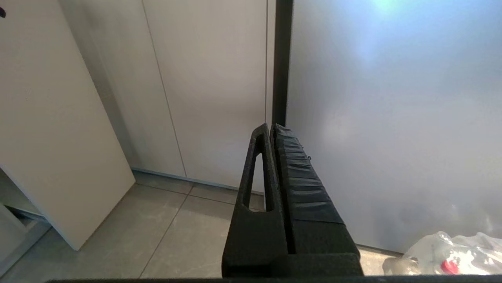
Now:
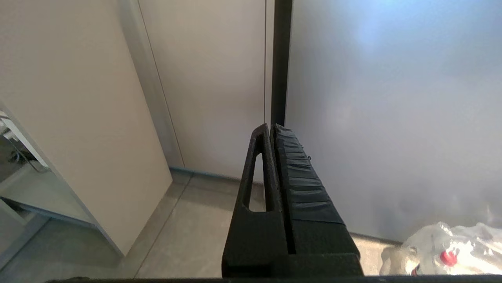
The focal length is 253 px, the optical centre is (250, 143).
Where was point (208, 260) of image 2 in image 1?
[208, 270]
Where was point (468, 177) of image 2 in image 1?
[466, 186]
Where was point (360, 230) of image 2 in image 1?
[361, 242]
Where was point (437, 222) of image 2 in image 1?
[438, 232]
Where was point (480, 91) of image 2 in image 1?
[472, 101]
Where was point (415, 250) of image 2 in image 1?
[416, 261]
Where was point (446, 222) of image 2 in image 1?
[446, 231]
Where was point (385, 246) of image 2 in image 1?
[386, 257]
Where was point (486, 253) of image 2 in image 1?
[487, 262]
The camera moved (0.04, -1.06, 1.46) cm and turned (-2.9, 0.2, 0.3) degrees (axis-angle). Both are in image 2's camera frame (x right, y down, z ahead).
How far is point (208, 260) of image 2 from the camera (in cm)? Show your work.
Match in image 1: (208, 270)
Lens distortion: small
With the camera's turn undone = (208, 270) rotated by (2.9, -0.2, -0.3) degrees = (209, 255)
Disparity in y = 255 - 260 = -5 px, too small to triangulate
Estimated depth: about 81.9 cm
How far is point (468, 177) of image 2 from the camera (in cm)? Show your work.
Match in image 1: (466, 186)
Lens distortion: too large to triangulate
Estimated depth: about 57.1 cm
